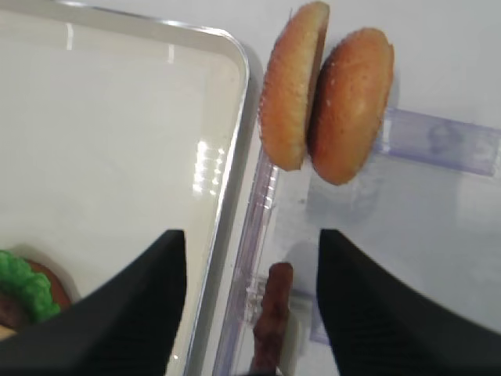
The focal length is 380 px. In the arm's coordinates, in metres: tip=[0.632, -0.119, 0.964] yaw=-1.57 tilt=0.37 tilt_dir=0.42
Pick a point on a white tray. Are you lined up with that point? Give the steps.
White tray: pixel (122, 105)
Where the gripper would land: (286, 199)
Gap right in the picture ≈ -0.133 m
Gap up in the picture ≈ 0.075 m
Picture right, in the arm's axes = (cos(yaw), sin(yaw)) = (cos(-1.57), sin(-1.57)) = (0.001, -1.000)
Picture up, in the arm's axes = (-sin(yaw), cos(yaw)) = (1.000, 0.001)
Move = gap right × picture right + gap up × picture up = -0.133 × (0.001, -1.000) + 0.075 × (1.000, 0.001) = (0.075, 0.133) m
Goal = tip + move = (0.632, -0.119) + (0.075, 0.133) = (0.707, 0.014) m
Length of the move = √(0.075² + 0.133²) = 0.153 m
Lined up (within 0.02 m)? 0.153 ≥ 0.02, so no
